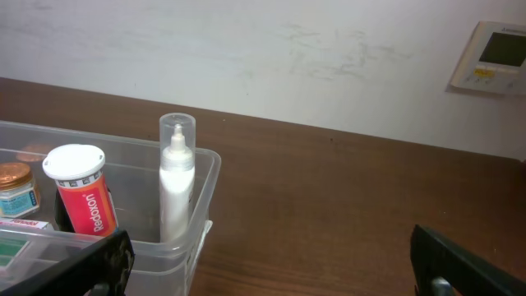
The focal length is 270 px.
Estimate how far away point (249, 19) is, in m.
0.53
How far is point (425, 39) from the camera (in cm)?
51.8
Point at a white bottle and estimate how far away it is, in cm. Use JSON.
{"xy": [177, 168], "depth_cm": 23.5}
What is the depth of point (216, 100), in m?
0.62
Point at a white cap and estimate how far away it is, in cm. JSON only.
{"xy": [74, 161], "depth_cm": 18.0}
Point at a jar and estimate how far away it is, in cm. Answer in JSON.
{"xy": [19, 190], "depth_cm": 27.9}
